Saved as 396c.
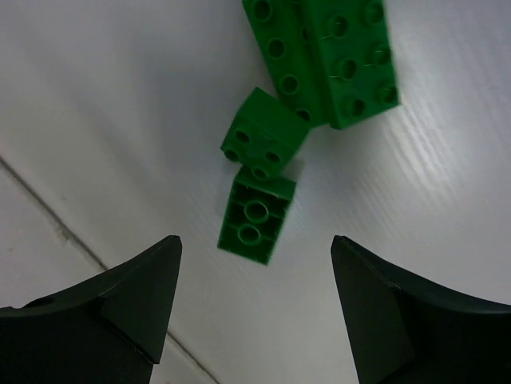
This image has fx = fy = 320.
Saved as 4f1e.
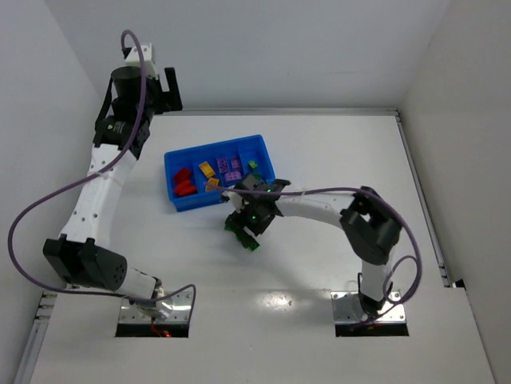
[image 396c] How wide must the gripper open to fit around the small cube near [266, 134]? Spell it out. Thirty millimetres.
